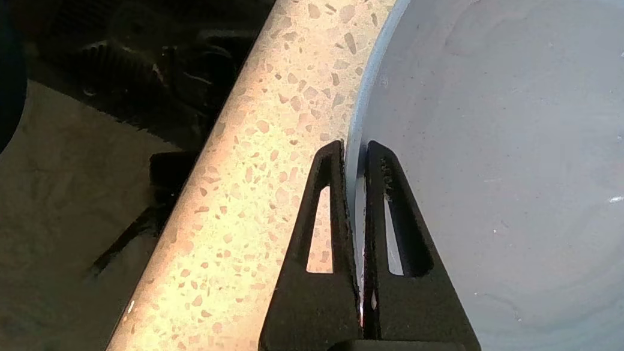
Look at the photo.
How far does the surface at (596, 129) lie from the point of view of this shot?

About 16.9 cm

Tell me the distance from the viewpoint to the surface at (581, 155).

About 17.2 cm

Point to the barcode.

I don't see any barcode in this image.

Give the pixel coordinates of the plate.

(526, 162)

